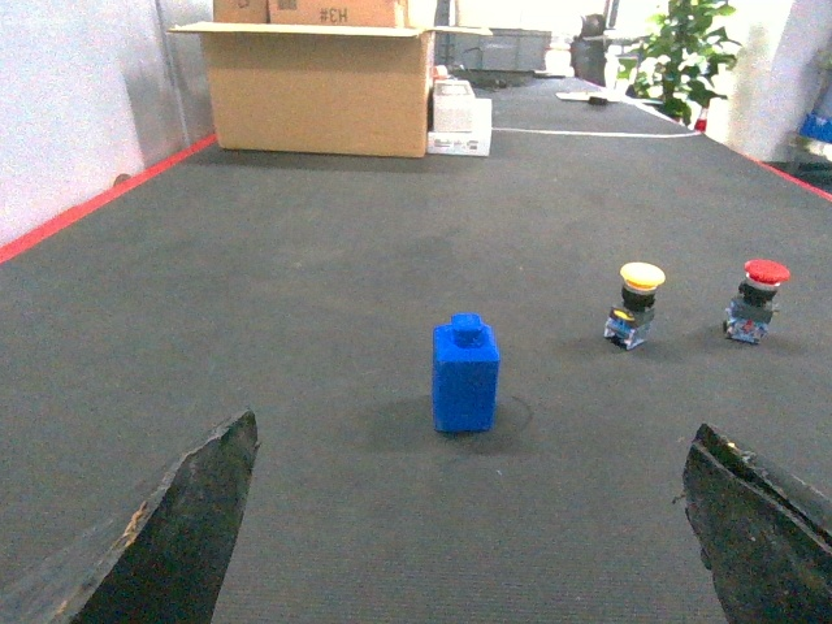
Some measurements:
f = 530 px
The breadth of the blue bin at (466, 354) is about five centimetres.
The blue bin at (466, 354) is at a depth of thirty-eight centimetres.
